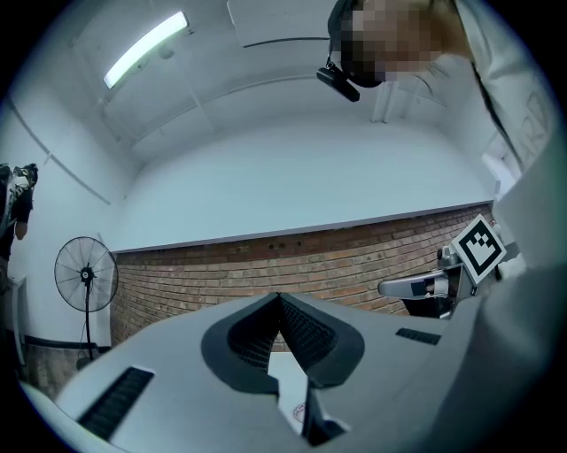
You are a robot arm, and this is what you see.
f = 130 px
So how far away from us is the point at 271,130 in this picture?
Estimated at 56.8 in.

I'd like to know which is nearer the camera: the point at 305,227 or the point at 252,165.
The closer one is the point at 305,227.

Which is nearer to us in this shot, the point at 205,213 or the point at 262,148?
That's the point at 205,213.

